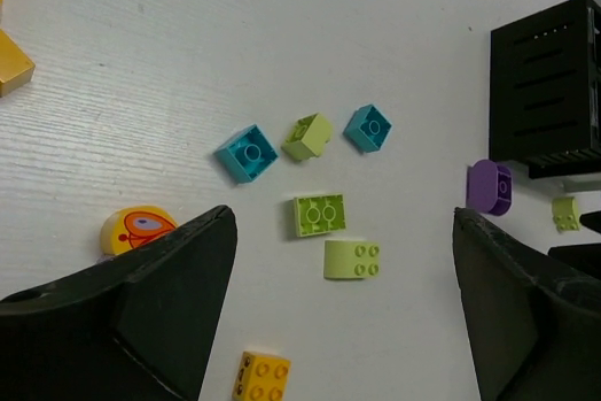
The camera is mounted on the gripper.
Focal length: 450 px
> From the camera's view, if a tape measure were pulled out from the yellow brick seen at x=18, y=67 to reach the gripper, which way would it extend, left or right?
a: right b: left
a: right
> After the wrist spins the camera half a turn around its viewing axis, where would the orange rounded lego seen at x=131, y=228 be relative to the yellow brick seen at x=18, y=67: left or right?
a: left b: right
a: left
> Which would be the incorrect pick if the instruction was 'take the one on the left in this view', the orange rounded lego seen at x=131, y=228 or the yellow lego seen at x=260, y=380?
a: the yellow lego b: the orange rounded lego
a: the yellow lego
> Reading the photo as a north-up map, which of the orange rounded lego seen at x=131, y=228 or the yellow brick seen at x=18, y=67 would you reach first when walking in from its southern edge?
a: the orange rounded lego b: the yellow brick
a: the orange rounded lego
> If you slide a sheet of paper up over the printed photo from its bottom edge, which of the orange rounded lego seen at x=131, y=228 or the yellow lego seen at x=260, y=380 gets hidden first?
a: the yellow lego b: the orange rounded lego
a: the yellow lego
